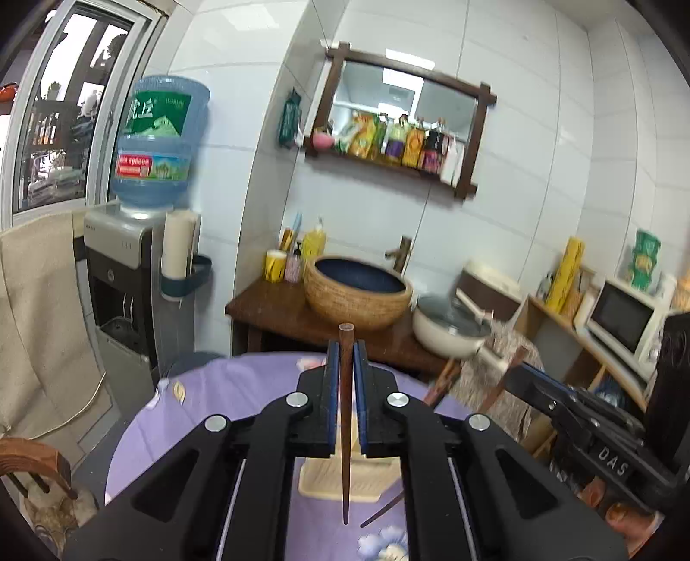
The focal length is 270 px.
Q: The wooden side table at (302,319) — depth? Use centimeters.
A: I'd estimate 83.1 centimeters.
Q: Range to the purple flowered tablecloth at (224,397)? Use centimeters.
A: Close to 44.3 centimeters.
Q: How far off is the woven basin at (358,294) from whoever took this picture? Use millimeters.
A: Maybe 765 millimeters.
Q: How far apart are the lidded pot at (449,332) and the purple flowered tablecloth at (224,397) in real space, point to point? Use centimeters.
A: It comes to 62.6 centimeters.
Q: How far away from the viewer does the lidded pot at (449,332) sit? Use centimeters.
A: The lidded pot at (449,332) sits about 74.1 centimeters away.
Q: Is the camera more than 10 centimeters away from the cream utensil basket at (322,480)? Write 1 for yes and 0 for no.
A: 1
